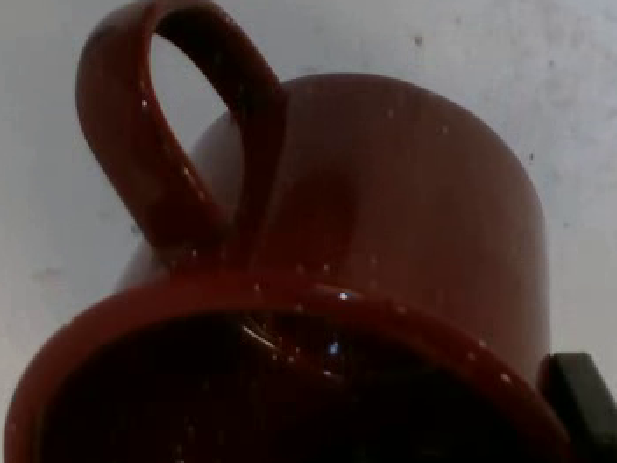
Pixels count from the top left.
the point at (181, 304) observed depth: 5 in
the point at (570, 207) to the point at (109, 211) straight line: 5 in
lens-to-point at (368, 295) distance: 5 in
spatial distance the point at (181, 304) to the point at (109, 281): 7 in
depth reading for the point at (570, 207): 11 in
